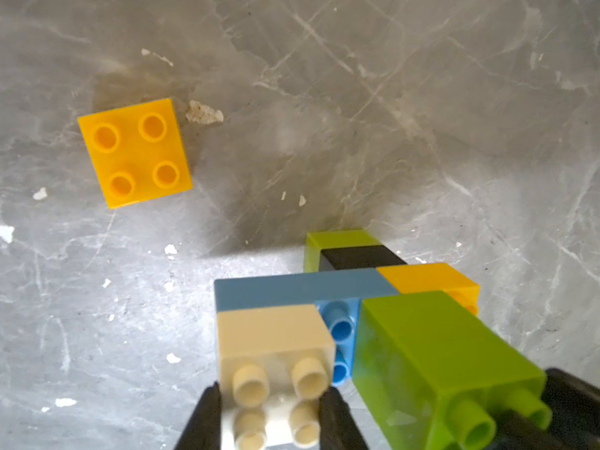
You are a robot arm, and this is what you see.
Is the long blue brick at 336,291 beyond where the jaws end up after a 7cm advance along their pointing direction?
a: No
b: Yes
a
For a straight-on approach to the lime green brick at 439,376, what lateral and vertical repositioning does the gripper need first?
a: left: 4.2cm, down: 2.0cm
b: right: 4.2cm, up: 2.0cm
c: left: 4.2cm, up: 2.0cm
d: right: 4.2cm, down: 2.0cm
b
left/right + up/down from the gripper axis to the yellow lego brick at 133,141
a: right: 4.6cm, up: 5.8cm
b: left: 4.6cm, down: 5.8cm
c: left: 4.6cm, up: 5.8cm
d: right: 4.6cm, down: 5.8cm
c
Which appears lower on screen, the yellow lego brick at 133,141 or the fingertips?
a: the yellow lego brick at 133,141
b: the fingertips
b
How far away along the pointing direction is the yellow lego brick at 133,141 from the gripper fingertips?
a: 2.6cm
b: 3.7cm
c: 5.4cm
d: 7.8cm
c
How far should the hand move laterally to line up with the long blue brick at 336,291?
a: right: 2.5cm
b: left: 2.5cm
a
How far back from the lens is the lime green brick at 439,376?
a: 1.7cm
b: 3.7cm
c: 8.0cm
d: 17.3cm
c
